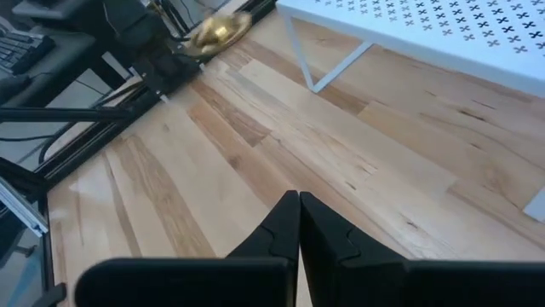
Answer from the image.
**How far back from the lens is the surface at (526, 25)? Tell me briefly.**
Relative to the camera, the surface at (526, 25) sits at a depth of 186 mm.

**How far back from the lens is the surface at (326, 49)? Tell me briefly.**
Relative to the camera, the surface at (326, 49) sits at a depth of 495 mm.

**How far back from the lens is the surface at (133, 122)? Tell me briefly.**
Relative to the camera, the surface at (133, 122) sits at a depth of 597 mm.

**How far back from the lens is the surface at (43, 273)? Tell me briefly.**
Relative to the camera, the surface at (43, 273) sits at a depth of 439 mm.

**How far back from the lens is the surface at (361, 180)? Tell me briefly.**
Relative to the camera, the surface at (361, 180) sits at a depth of 334 mm.

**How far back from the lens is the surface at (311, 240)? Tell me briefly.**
Relative to the camera, the surface at (311, 240) sits at a depth of 79 mm.

